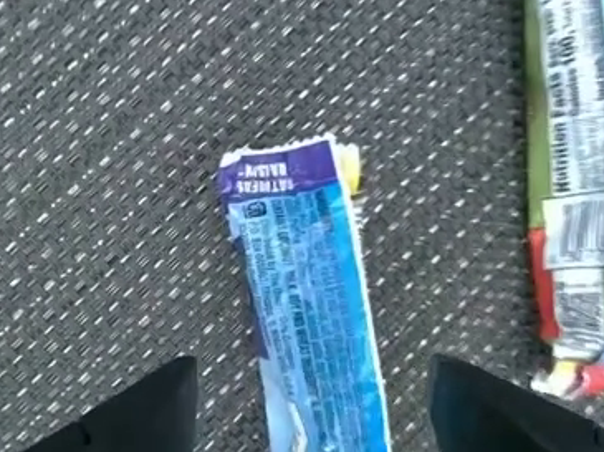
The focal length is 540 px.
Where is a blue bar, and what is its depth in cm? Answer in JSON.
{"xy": [311, 340], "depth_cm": 12.0}
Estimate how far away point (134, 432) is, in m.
0.071
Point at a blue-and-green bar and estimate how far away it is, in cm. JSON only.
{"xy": [596, 164], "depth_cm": 12.9}
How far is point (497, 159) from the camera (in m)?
0.146
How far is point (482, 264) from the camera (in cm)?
14.7
